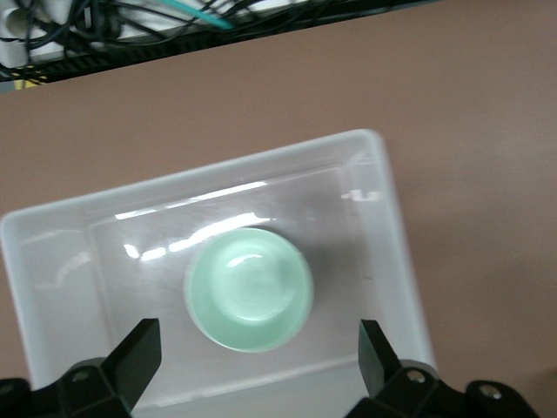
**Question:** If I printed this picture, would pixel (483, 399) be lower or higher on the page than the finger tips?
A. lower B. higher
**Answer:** A. lower

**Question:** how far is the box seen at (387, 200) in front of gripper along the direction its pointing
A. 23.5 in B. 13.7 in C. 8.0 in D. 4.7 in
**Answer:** D. 4.7 in

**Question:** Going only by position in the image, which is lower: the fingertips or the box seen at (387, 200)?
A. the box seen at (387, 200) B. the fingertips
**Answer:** B. the fingertips

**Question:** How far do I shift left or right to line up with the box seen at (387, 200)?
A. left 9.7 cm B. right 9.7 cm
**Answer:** B. right 9.7 cm

